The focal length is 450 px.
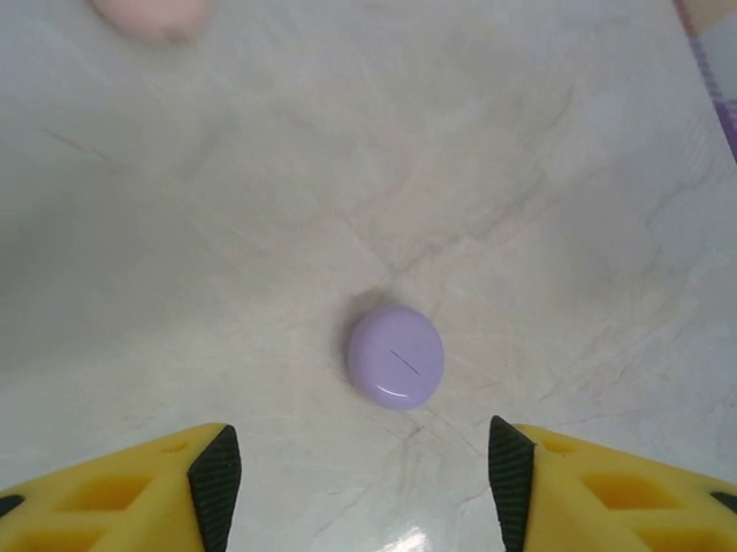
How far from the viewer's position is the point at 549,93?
1.123 ft

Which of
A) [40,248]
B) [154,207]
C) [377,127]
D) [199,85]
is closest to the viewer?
[40,248]

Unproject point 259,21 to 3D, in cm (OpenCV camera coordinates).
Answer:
(-5.4, -13.5, 23.6)

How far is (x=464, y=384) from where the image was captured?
24.6 cm

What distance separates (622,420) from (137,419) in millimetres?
294

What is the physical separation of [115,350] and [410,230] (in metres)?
0.155

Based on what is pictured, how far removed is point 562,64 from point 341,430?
13.07 inches

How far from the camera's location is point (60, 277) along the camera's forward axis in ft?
0.556

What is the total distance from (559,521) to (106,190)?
19.3cm

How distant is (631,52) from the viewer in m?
0.419

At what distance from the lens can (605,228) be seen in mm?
338

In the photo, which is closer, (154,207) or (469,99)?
(154,207)

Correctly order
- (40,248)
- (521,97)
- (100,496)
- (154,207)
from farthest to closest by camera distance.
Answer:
1. (521,97)
2. (154,207)
3. (40,248)
4. (100,496)

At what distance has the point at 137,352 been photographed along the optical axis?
17.7 centimetres

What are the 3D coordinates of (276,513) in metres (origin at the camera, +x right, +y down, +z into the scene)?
(-0.035, 0.099, 0.187)

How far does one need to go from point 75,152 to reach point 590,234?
0.319 metres

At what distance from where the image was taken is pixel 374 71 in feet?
0.869

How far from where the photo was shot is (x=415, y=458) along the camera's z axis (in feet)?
0.730

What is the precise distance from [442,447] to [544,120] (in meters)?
0.246

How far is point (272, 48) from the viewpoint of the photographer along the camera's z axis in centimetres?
23.6

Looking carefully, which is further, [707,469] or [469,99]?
[707,469]

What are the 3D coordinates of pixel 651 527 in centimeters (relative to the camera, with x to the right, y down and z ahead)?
(3.5, 3.0, 5.4)

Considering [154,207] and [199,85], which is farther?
[199,85]
